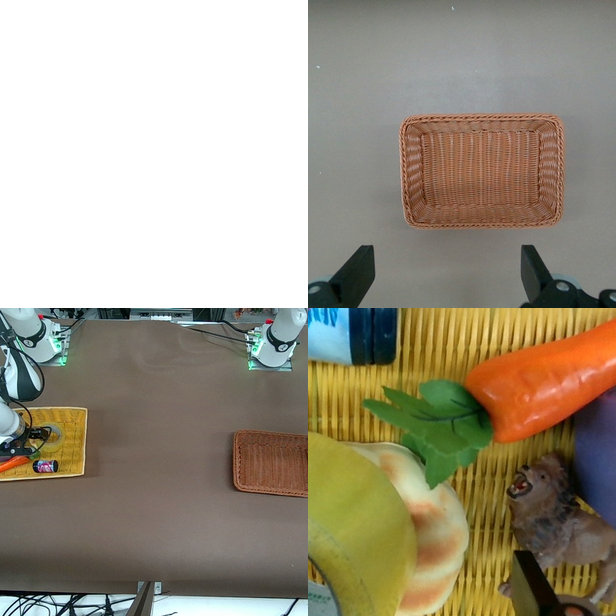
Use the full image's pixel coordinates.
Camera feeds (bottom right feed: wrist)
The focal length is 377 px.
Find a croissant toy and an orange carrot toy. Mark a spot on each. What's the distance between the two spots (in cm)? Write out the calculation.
Croissant toy: at (433, 541), depth ≈ 18.6 cm
Orange carrot toy: at (592, 372), depth ≈ 16.7 cm
Gap across the image ≈ 10.8 cm
Depth gap = 18.6 - 16.7 = 1.9 cm
Straight-line distance = sqrt(gap across the image^2 + depth gap^2) = sqrt(10.8^2 + 1.9^2) = 11.0 cm
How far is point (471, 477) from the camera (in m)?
0.21
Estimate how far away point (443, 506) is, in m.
0.19
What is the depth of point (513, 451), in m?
0.21
